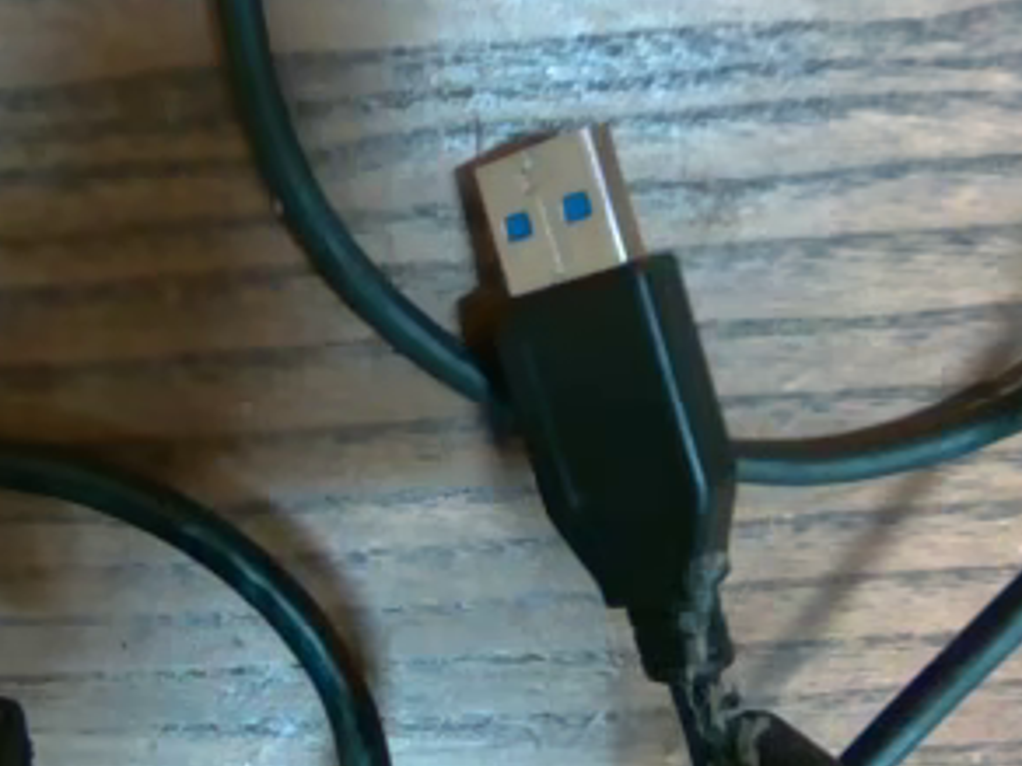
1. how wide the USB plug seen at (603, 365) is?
1.6 centimetres
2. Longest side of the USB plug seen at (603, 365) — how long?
4.9 centimetres
